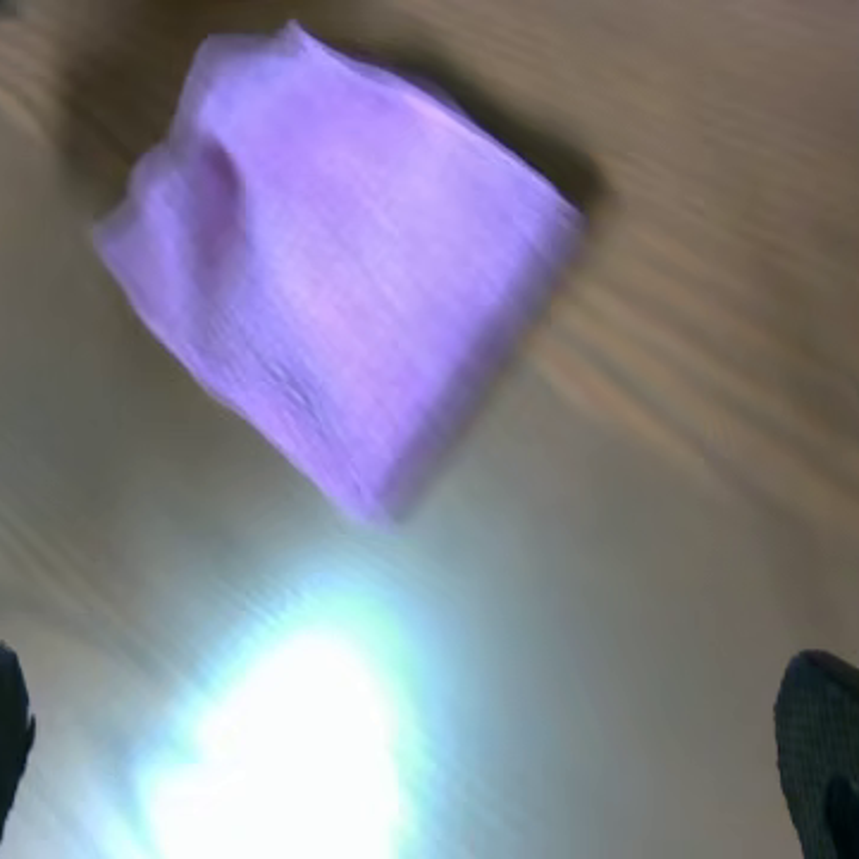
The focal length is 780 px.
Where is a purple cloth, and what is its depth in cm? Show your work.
Position in the image: (337, 239)
Edge pixels: (223, 399), (424, 91)
Size in pixels = sqrt((424 - 223)^2 + (399 - 91)^2) = 368 px
Physical size ≈ 14.0 cm
Distance = focal length * physical size / size in pixels = 780 * 14.0 / 368 = 29.7 cm
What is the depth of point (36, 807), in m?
0.338
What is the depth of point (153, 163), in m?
0.357
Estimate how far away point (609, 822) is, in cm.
26.8
